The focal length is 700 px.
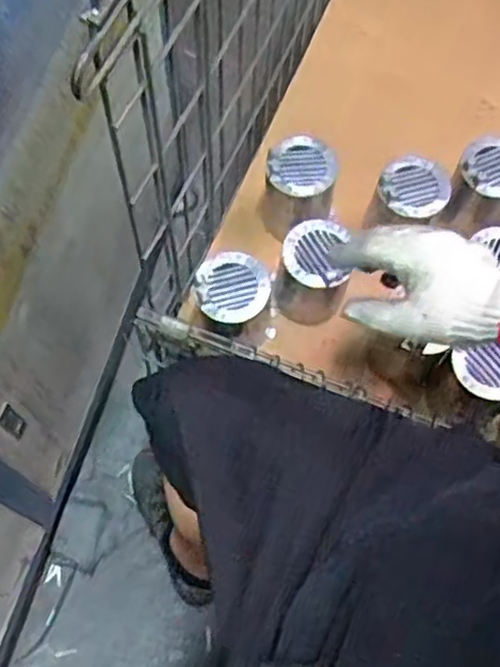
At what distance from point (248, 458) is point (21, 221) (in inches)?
13.21

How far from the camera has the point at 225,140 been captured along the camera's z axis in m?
0.849

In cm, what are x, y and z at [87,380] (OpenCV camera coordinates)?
(-23.9, 7.0, 102.4)

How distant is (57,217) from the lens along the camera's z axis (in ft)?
2.634

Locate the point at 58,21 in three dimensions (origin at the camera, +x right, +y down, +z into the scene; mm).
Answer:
(-190, -307, 706)

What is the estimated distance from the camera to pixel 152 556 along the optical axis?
3.817 feet

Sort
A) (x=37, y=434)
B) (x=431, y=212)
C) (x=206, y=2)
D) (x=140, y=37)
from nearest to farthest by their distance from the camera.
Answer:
(x=140, y=37) < (x=206, y=2) < (x=431, y=212) < (x=37, y=434)

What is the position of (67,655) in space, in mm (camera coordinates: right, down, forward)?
(-292, 517, 1086)

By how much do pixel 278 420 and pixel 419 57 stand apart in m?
0.511

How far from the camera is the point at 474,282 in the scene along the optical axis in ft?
1.937

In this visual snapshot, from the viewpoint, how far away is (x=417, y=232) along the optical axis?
0.615 metres

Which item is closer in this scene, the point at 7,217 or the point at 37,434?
the point at 7,217

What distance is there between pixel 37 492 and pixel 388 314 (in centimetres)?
60.0

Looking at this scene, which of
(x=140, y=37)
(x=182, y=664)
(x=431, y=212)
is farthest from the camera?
(x=182, y=664)

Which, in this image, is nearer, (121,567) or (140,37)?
(140,37)

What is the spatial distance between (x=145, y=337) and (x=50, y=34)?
1.142 feet

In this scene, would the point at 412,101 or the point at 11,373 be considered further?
the point at 412,101

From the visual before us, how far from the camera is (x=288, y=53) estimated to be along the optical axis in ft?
3.315

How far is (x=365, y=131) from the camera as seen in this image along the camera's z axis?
109.7 centimetres

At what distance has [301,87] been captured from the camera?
1130mm

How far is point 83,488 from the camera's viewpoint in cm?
116.8

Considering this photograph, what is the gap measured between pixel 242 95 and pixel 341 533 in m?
0.548

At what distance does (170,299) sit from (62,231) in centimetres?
17.6
